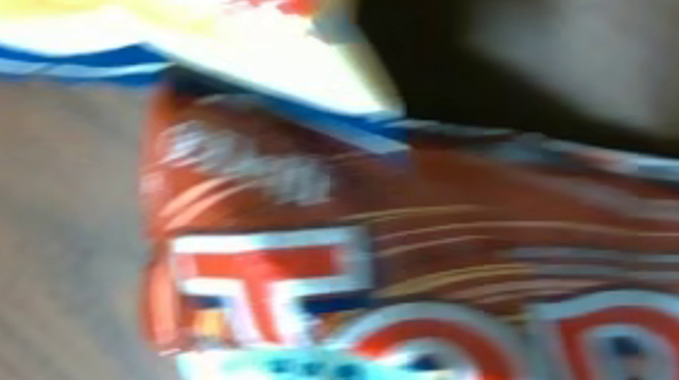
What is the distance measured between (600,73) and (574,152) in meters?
0.017

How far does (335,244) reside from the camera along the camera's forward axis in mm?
118

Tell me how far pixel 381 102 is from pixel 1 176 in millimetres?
134

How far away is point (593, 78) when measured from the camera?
13.4 centimetres

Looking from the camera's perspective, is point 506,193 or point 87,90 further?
point 87,90

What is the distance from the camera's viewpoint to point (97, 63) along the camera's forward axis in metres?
0.124

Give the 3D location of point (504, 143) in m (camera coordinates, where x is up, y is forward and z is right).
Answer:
(0.008, 0.124, 0.027)

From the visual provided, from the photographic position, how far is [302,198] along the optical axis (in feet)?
0.386

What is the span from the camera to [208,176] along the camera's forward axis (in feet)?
0.389

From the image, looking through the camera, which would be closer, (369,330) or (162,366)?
(369,330)

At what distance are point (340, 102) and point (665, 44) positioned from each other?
5.9 centimetres

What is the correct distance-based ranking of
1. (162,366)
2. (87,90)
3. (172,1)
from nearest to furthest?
1. (172,1)
2. (87,90)
3. (162,366)

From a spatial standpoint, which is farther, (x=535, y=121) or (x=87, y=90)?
(x=87, y=90)

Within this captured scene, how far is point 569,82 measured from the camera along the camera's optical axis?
0.136 metres

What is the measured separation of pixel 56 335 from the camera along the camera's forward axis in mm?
216

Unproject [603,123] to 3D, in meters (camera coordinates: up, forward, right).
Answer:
(0.012, 0.136, 0.047)

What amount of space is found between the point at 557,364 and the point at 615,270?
0.056ft

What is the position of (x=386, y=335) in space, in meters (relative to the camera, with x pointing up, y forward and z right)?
(-0.022, 0.119, 0.007)

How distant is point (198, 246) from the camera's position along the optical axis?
0.396 ft

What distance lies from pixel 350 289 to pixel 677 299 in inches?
1.99

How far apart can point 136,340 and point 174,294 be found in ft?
0.281

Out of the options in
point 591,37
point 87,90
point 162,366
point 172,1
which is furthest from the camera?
point 162,366

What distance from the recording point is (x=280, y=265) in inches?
4.68
